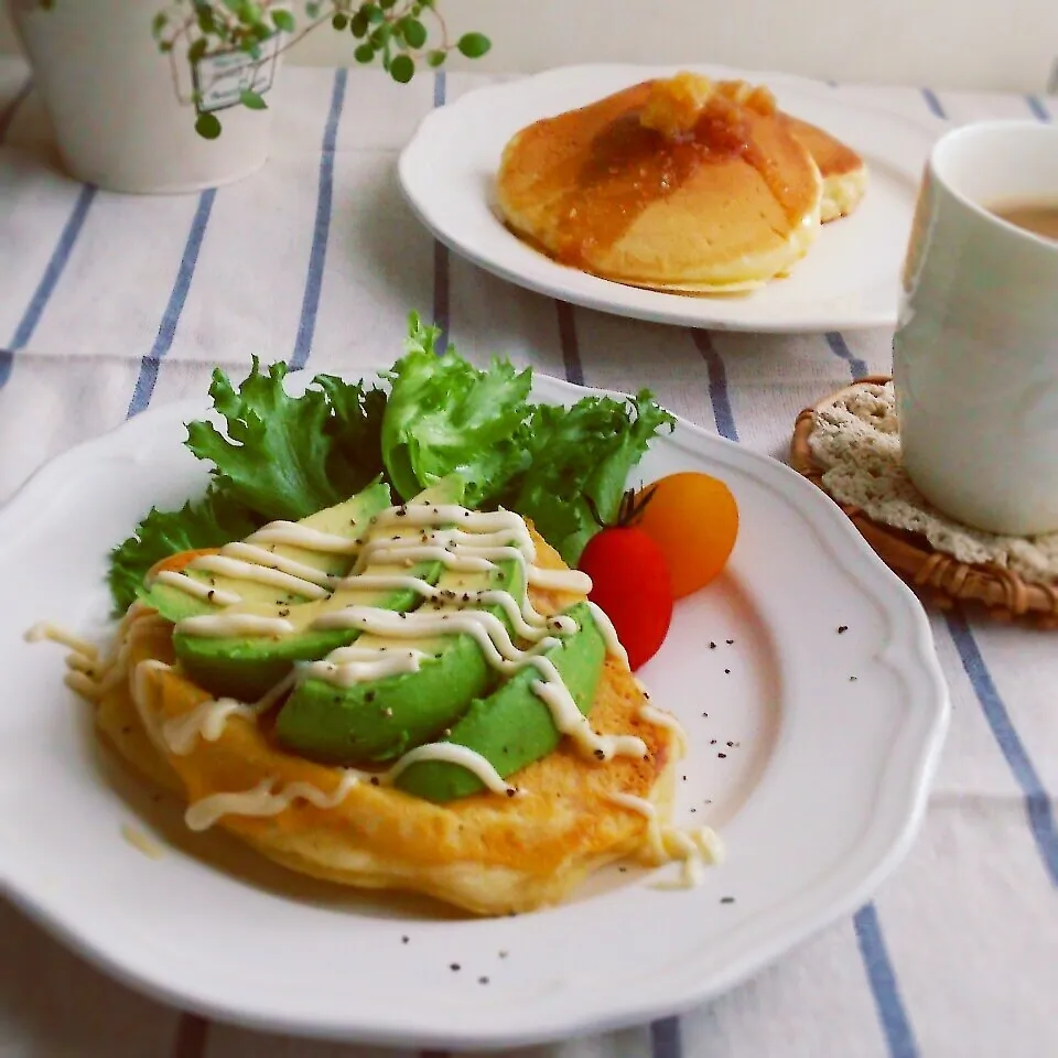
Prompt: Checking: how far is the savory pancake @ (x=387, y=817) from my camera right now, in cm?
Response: 37.8 cm

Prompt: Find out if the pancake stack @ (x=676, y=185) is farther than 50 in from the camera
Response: no

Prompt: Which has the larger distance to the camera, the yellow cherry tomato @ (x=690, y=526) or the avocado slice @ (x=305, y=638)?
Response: the yellow cherry tomato

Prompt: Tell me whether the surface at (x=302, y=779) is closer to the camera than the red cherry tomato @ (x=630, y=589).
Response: yes

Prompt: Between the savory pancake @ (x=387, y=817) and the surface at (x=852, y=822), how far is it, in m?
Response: 0.104 m

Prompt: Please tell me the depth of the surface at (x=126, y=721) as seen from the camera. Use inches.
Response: 16.1 in

